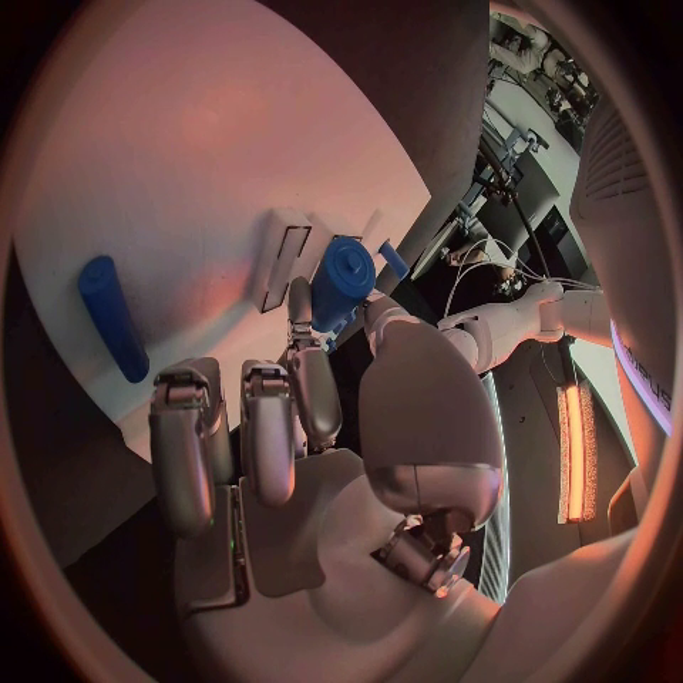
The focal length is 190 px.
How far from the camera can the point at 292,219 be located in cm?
8.9

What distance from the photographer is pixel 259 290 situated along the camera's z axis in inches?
4.38

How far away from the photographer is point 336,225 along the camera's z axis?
116mm

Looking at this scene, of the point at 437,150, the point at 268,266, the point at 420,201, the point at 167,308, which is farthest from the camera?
the point at 420,201

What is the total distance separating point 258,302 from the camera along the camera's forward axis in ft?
0.381

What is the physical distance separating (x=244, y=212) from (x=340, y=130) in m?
0.060

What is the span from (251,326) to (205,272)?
6.7cm

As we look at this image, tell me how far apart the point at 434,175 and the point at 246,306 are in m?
0.274

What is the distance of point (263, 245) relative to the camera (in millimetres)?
95

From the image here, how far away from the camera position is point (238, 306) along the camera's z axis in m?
0.115

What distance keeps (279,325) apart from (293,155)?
12.8 cm

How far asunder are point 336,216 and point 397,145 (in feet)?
0.225

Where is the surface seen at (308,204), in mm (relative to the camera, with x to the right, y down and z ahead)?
(-16, -63, 100)

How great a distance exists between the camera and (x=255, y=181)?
0.222ft

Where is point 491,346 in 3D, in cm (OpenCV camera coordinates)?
(30.3, 0.9, 30.3)

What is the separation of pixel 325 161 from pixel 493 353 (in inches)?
15.51

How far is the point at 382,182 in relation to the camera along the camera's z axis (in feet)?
0.445

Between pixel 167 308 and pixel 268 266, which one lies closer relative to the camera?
pixel 167 308

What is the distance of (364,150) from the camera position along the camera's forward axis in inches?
3.83

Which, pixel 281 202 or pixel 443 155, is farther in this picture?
pixel 443 155

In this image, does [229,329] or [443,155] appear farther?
[443,155]

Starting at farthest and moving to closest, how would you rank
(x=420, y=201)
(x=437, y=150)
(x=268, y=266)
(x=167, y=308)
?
1. (x=420, y=201)
2. (x=437, y=150)
3. (x=268, y=266)
4. (x=167, y=308)

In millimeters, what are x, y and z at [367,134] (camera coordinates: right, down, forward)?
(19, -99, 89)
